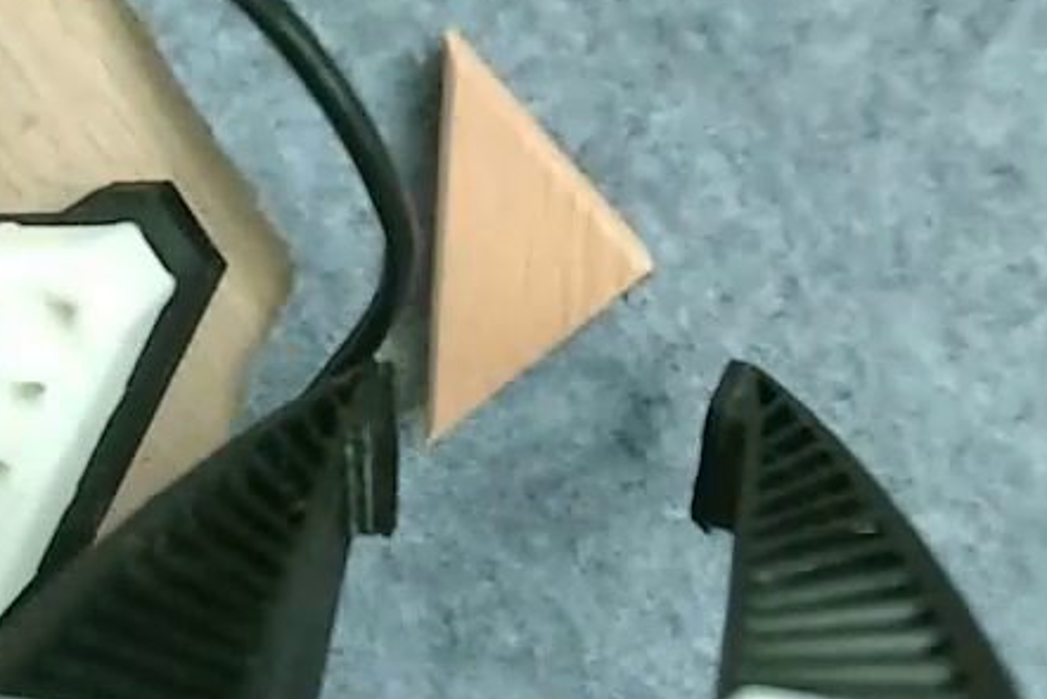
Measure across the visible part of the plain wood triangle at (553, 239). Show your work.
True span ≈ 2.3 cm
Edge pixels: (438, 234), (642, 244)
Apparent span = √((642 - 438)² + (244 - 234)²) = 204 px
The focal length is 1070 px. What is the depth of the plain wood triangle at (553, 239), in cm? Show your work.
Distance from the camera = focal length · true span / apparent span = 1070 · 2.3 / 204 = 12.1 cm
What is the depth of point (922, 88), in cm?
12.0
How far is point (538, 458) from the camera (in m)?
0.13
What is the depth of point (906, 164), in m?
0.12
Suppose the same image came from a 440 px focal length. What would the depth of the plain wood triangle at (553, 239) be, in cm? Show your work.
Distance from the camera = focal length · true span / apparent span = 440 · 2.3 / 204 = 5.0 cm
